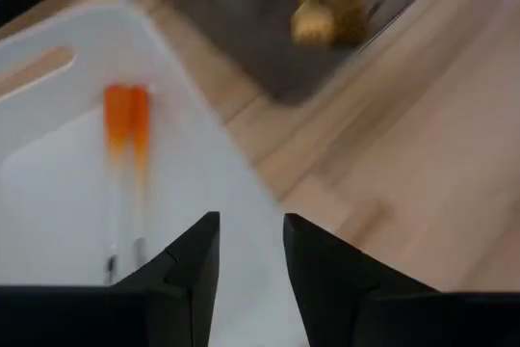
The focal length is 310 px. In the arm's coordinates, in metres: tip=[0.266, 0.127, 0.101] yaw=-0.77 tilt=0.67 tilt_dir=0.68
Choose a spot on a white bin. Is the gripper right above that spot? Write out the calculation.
White bin: at (11, 159)
Going straight down, the gripper lands at: (229, 254)
Error right in the image ≈ -0.152 m
Error up in the image ≈ 0.062 m
Image right, in the arm's axes = (cos(yaw), sin(yaw)) = (cos(-0.77), sin(-0.77)) = (0.718, -0.696)
Image up, in the arm's axes = (-sin(yaw), cos(yaw)) = (0.696, 0.718)
Move = error right × image right + error up × image up = -0.152 × (0.718, -0.696) + 0.062 × (0.696, 0.718) = (-0.066, 0.150) m
New position = tip + move = (0.266, 0.127) + (-0.066, 0.150) = (0.200, 0.277) m
Distance to move = √((-0.066)² + 0.150²) = 0.164 m
Lined up (within 0.02 m)? 0.164 ≥ 0.02, so no
